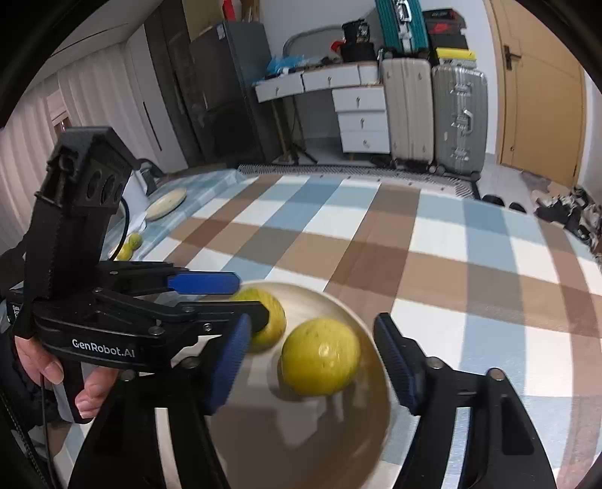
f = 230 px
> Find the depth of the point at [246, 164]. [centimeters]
about 199.4 cm
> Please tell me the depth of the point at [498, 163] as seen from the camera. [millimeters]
about 1345 mm
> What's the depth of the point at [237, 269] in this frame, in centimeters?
about 25.7 cm
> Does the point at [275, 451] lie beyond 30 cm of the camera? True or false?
false
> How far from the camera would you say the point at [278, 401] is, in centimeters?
about 13.9 cm
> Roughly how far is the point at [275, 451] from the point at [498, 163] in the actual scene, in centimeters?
about 223.4 cm
